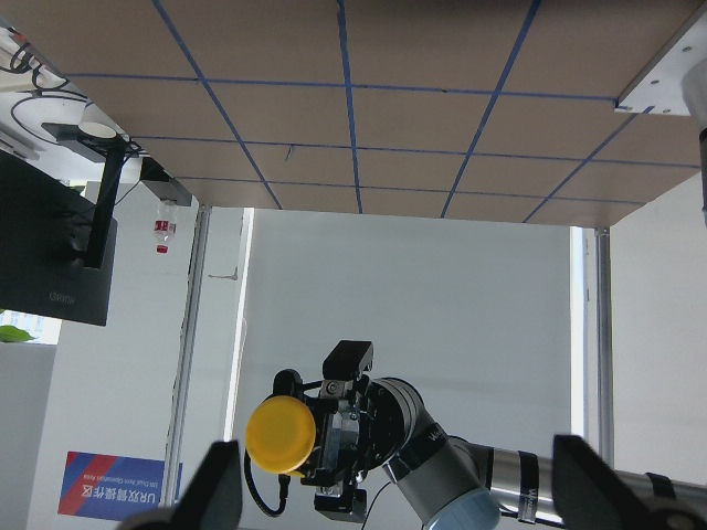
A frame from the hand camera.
> is the round cap seen at (281, 430) left of the jaws
Write 1 for yes and 0 for no.
1
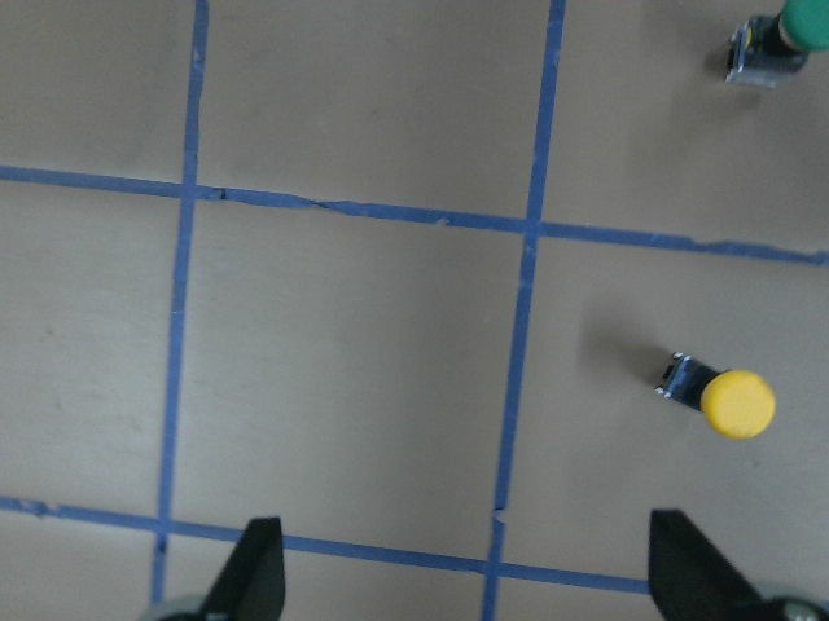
> is the yellow button left of the jaws
Write 1 for yes and 0 for no.
0
